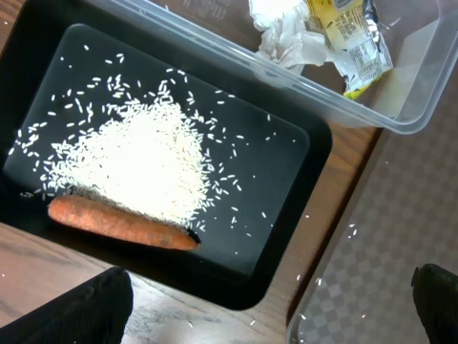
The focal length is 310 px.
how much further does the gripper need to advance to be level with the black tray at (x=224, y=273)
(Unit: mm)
Looks like 159 millimetres.
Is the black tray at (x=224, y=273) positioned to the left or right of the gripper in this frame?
Left for the black tray at (x=224, y=273).
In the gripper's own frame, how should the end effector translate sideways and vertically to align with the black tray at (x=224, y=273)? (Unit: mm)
The gripper should go 44 millimetres to the left and 151 millimetres down.
